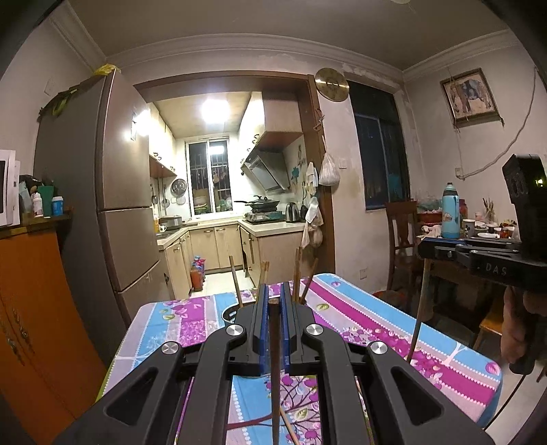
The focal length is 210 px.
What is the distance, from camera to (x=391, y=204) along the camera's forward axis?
5.874 feet

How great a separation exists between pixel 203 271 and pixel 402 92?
3.53m

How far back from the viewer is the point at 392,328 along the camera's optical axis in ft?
1.39

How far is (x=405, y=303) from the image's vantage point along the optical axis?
1.52 m

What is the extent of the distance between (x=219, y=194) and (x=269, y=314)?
371.2 cm

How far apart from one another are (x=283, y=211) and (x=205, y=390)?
8.057 ft

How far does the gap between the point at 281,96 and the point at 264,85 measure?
9.05 inches

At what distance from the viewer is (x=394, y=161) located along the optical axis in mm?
1908

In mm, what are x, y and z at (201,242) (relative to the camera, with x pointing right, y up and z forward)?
(-1071, -138, 3060)

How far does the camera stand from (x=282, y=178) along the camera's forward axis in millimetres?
2387

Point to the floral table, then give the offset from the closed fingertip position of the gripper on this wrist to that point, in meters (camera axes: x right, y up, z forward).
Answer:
[376, 328], offset (0.257, -0.202, 0.309)

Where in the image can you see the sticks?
[236,284]

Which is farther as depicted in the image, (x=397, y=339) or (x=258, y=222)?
(x=258, y=222)

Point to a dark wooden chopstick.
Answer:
[274, 359]

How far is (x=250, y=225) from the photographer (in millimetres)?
2307

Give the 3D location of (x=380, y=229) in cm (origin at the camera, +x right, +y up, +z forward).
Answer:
(102.0, 3.3, 181.1)

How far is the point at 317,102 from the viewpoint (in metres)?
1.49

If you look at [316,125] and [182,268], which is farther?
[182,268]

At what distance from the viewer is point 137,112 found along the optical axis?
0.88m

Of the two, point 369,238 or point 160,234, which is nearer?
point 369,238
